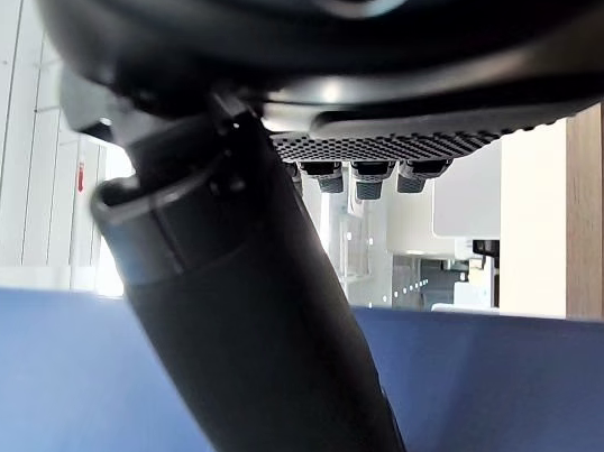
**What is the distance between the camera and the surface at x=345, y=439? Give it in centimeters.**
roughly 6.7 centimeters

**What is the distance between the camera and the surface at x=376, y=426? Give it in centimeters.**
roughly 7.2 centimeters

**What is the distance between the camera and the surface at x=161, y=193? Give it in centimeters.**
roughly 4.9 centimeters

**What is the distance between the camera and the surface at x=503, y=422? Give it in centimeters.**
roughly 12.8 centimeters

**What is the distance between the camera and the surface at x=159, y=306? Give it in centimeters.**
roughly 5.4 centimeters

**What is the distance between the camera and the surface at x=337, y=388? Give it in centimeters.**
roughly 6.3 centimeters

